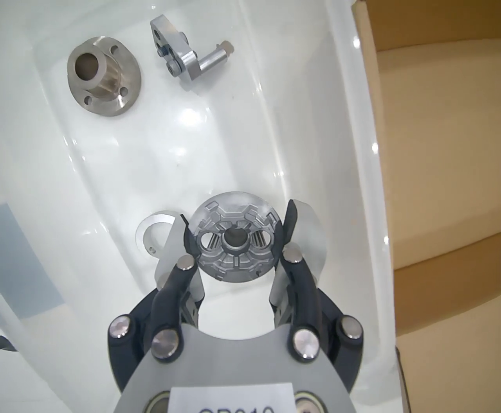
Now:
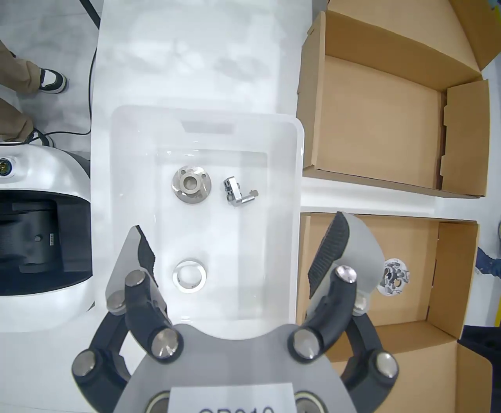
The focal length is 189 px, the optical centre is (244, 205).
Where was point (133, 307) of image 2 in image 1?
on the gripper
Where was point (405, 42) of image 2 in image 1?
out of view
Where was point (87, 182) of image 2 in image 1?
hidden
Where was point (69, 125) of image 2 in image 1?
hidden
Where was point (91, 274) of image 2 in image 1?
hidden
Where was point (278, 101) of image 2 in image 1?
out of view
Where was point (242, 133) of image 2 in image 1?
out of view
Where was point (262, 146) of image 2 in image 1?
out of view
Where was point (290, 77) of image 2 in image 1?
out of view
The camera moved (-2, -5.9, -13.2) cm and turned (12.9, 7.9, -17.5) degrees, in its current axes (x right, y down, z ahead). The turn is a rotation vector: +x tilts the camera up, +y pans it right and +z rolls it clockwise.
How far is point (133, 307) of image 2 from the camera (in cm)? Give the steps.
In image 1: it moves with the camera, so can't triangulate
Estimated depth ≈ 6.9 cm
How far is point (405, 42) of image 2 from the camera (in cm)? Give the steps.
In image 1: out of view, so can't triangulate
Estimated depth ≈ 24.1 cm
